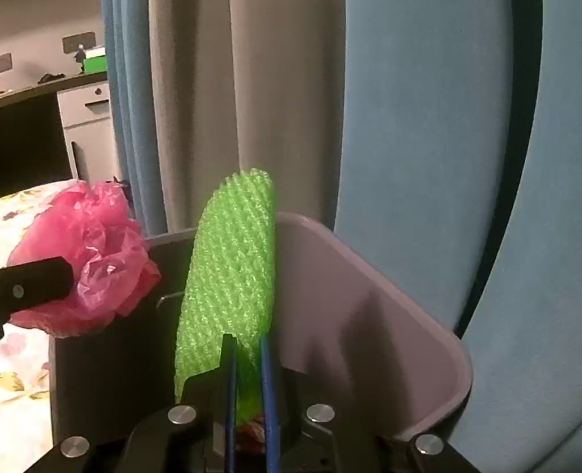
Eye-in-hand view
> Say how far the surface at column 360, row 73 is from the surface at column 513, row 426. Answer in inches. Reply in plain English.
The actual distance between the surface at column 360, row 73 and the surface at column 513, row 426 is close to 9.3 inches.
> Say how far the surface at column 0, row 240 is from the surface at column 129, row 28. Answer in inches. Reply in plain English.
The actual distance between the surface at column 0, row 240 and the surface at column 129, row 28 is close to 13.3 inches.
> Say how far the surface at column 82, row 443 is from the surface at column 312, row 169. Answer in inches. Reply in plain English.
The actual distance between the surface at column 82, row 443 and the surface at column 312, row 169 is close to 11.1 inches.
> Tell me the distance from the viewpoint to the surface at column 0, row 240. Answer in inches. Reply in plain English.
From the viewpoint of this photo, the surface at column 0, row 240 is 13.4 inches away.
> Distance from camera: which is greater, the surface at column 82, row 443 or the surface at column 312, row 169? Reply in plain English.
Looking at the surface at column 82, row 443 and the surface at column 312, row 169, the one further back is the surface at column 312, row 169.
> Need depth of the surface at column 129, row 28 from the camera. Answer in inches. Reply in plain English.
Measured from the camera, the surface at column 129, row 28 is 15.3 inches away.
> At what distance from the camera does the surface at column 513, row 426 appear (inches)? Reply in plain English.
The camera's distance to the surface at column 513, row 426 comes out to 5.6 inches.
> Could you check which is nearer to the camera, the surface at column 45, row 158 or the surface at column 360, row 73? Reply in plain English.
Between the surface at column 360, row 73 and the surface at column 45, row 158, the nearer to the camera turns out to be the surface at column 360, row 73.
